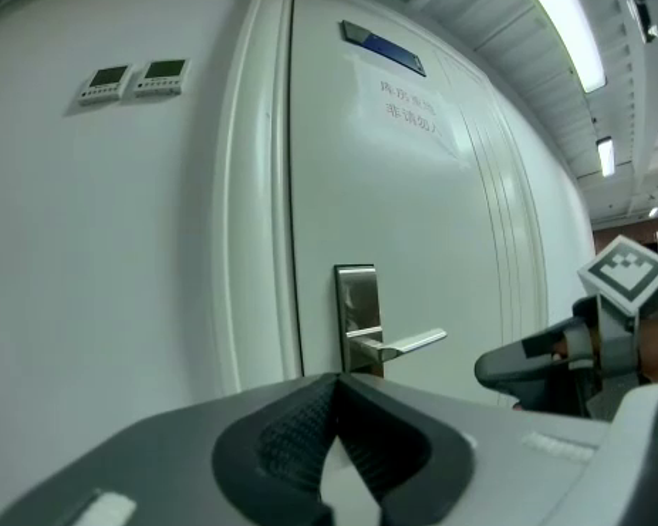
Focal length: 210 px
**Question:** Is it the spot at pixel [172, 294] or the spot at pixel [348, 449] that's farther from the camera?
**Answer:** spot at pixel [172, 294]

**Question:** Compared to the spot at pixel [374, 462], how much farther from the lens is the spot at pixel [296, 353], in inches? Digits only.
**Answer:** 7.9

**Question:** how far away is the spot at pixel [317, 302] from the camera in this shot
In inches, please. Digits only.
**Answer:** 11.4

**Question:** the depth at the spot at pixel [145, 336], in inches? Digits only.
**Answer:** 8.0

